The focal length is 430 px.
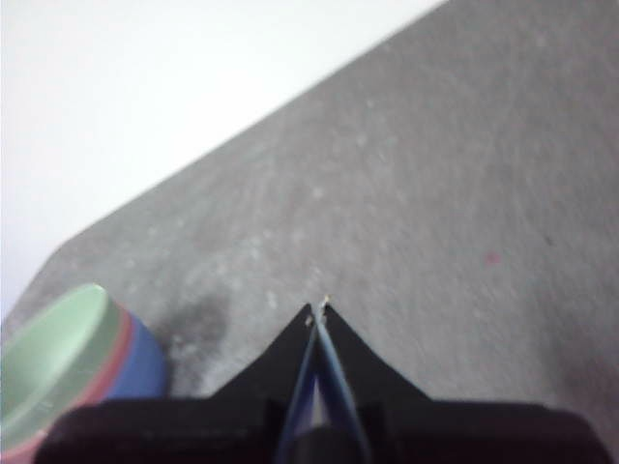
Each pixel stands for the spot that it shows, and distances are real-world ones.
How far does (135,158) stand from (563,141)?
774 millimetres

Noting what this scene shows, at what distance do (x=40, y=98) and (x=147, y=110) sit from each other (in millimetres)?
193

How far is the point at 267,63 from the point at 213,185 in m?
0.230

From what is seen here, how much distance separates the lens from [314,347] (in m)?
0.110

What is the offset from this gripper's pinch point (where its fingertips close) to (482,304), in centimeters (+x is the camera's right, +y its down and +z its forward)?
(10.8, 2.2, 15.3)

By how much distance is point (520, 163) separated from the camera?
35.0 cm

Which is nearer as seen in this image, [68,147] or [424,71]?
[424,71]

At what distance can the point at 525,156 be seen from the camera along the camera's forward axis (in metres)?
0.352

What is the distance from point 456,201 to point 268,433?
1.087ft

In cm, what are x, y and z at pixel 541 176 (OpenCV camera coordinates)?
(16.8, -4.1, 32.8)

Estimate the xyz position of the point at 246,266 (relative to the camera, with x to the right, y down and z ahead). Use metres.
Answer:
(-0.080, 0.040, 0.487)

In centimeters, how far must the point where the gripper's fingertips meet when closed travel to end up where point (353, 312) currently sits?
21.7

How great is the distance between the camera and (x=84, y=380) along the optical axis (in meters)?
0.320

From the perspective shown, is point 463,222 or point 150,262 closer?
point 463,222

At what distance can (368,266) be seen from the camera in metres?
0.372

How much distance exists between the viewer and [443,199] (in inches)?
14.73

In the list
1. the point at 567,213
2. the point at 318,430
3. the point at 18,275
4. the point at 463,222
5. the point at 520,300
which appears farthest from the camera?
the point at 18,275

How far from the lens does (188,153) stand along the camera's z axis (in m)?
0.867

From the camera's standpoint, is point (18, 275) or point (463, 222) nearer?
point (463, 222)

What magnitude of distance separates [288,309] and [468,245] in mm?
166

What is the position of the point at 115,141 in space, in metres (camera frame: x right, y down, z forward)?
(-0.392, -0.173, 0.852)

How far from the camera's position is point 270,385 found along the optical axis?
0.083 metres

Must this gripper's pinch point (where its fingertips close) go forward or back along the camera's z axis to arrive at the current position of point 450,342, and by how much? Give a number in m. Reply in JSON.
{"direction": "forward", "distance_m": 0.147}

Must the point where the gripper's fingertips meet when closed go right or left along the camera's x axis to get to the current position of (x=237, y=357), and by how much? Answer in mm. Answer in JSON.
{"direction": "left", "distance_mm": 71}

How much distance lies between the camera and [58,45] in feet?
2.419

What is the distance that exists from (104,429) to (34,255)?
1187 mm

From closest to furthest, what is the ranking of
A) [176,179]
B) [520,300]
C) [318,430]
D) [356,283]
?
[318,430]
[520,300]
[356,283]
[176,179]
